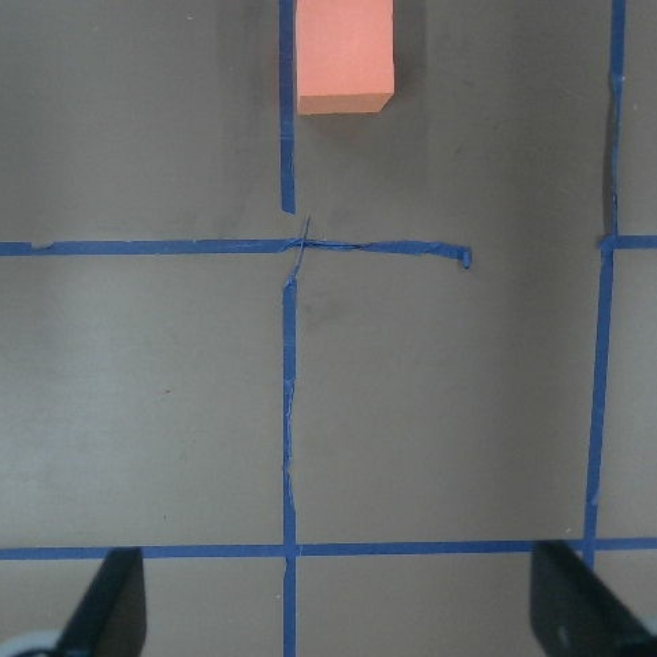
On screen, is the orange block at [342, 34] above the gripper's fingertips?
Yes.
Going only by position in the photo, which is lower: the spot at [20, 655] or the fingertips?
In the photo, the spot at [20, 655] appears lower than the fingertips.
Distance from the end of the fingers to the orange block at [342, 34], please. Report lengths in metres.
Close to 0.340 meters.
